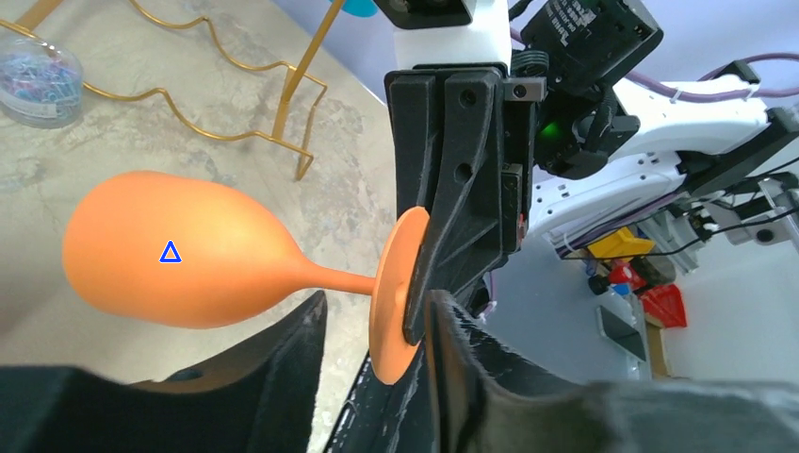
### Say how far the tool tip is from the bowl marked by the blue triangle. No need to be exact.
approx. 102 millimetres

